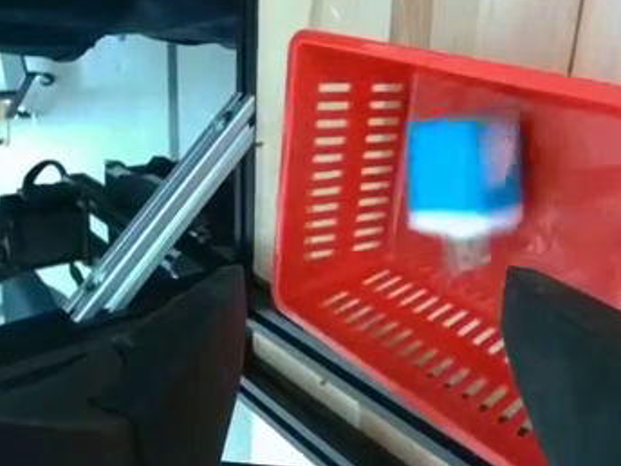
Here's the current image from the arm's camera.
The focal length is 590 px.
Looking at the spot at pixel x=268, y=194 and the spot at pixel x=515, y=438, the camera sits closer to the spot at pixel x=515, y=438.
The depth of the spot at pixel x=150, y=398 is 0.06 m.
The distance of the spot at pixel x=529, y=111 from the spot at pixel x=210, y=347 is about 0.16 m.
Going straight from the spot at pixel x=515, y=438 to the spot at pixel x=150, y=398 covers 0.15 m.
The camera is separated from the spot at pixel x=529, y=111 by 0.20 m.
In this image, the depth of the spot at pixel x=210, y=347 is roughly 0.08 m.
